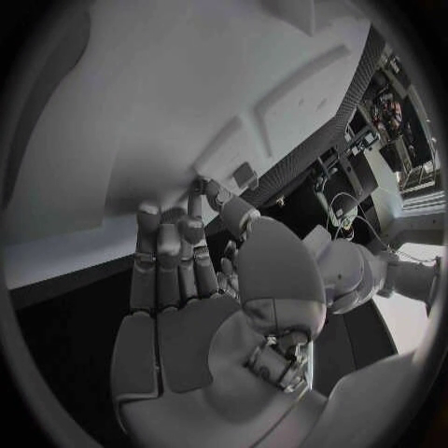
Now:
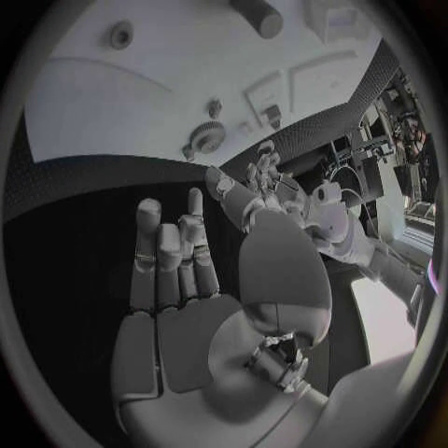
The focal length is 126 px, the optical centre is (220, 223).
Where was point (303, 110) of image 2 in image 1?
[285, 147]
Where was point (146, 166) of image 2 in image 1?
[112, 263]
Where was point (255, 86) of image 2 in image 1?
[206, 152]
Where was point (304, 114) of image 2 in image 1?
[287, 150]
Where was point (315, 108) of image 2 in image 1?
[298, 139]
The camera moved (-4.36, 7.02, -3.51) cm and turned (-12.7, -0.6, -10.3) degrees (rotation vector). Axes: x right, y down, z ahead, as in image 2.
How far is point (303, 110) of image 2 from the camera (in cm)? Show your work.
Same point in image 1: (285, 147)
Lens distortion: too large to triangulate
Depth: about 17.9 cm
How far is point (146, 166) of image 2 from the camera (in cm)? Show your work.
Same point in image 1: (112, 263)
Lens distortion: too large to triangulate
Depth: about 20.4 cm
